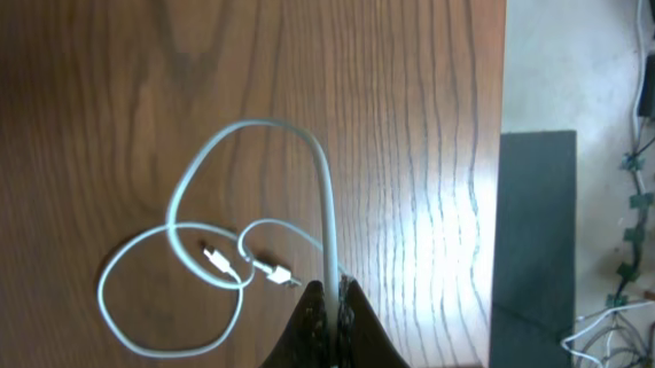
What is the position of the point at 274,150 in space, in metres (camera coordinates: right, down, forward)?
(-0.040, -0.025, 0.282)

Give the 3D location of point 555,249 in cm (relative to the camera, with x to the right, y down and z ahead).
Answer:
(70.6, 20.2, 114.8)

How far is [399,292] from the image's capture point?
1.022 ft

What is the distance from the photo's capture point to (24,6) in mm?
248

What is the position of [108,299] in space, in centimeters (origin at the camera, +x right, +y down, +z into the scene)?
(-16.9, 9.0, 28.4)

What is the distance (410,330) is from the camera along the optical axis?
318 millimetres

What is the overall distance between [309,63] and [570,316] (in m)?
1.320

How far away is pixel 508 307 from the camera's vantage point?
45.44 inches

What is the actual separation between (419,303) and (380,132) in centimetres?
14.8

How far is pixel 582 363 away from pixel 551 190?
61.1 cm

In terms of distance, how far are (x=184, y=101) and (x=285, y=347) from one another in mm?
244

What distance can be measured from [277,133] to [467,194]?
161 mm

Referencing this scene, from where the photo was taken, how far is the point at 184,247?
285 mm

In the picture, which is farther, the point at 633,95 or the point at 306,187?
the point at 633,95

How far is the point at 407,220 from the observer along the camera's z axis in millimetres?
303

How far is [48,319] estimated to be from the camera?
281mm

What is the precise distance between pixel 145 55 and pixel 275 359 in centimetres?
26.3

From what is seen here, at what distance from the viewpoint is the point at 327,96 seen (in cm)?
28.0

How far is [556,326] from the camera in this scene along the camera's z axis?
119.0 cm

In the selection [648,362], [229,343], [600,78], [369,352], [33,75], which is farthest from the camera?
[648,362]

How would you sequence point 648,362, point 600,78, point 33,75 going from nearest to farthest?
point 33,75
point 600,78
point 648,362

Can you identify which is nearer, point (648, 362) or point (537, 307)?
point (537, 307)

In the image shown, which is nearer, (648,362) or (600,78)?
(600,78)
